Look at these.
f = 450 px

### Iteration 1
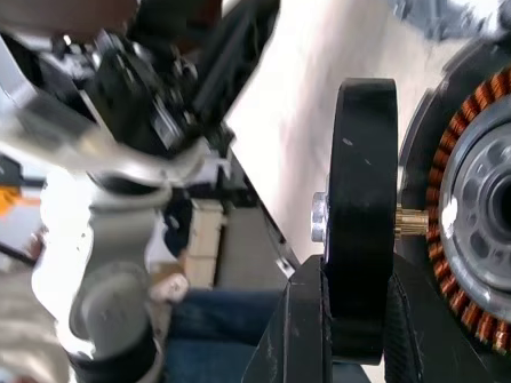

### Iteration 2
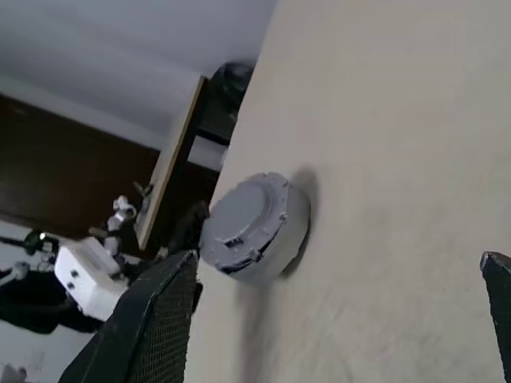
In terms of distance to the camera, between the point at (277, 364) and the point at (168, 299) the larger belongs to the point at (277, 364).
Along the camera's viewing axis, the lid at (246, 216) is 36 cm out.
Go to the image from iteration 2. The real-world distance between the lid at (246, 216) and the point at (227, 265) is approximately 4 cm.
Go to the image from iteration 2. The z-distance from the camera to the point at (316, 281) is 31 cm.
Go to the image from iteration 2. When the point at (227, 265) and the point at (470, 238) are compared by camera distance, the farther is the point at (227, 265).
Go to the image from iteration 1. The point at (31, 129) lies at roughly 17 cm from the camera.
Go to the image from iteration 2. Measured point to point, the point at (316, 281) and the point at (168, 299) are 24 cm apart.
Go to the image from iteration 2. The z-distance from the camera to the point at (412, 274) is 22 cm.
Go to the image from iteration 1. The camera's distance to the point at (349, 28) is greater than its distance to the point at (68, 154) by 11 cm.
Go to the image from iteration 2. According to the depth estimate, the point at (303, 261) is 34 cm from the camera.
